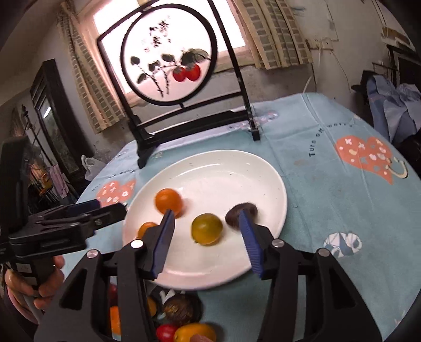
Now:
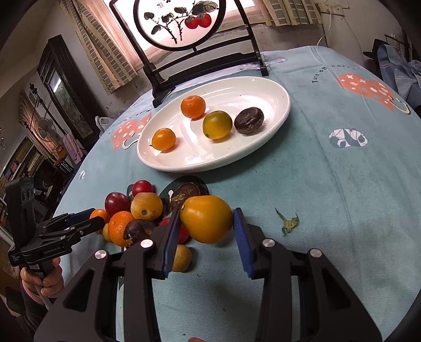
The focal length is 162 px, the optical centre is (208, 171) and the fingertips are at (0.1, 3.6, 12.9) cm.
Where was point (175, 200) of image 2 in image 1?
[168, 311]
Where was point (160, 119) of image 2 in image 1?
[144, 198]
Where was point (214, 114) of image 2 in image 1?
[201, 219]
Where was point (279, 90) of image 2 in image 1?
[274, 177]
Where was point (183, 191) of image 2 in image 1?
[175, 304]
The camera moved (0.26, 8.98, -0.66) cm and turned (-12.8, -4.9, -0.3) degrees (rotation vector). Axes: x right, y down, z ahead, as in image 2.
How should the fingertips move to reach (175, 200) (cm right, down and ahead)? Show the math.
Match in image 1: (168, 311)
Lens distortion: too large to triangulate
Depth by eye ≈ 16.4 cm
Right of the camera = (x - centre x) * depth / focal length = (175 - 208) * 16.4 / 162 = -3.3 cm
Down from the camera = (y - centre y) * depth / focal length = (200 - 171) * 16.4 / 162 = 2.9 cm
From the fingertips = (right, down, depth) - fingertips = (-3.3, 2.9, 16.4) - (0.1, 3.6, 12.9) = (-3.4, -0.7, 3.5) cm
Between the fingers? no
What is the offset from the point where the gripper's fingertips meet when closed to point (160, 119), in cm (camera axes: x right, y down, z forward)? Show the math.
Match in image 1: (144, 198)
Lens distortion: too large to triangulate
Depth by eye ≈ 31.0 cm
Right of the camera ≈ -9.9 cm
Down from the camera ≈ -10.8 cm
From the fingertips = (right, down, depth) - fingertips = (-9.9, -10.8, 31.0) - (0.1, 3.6, 12.9) = (-10.0, -14.4, 18.1) cm
Between the fingers? no
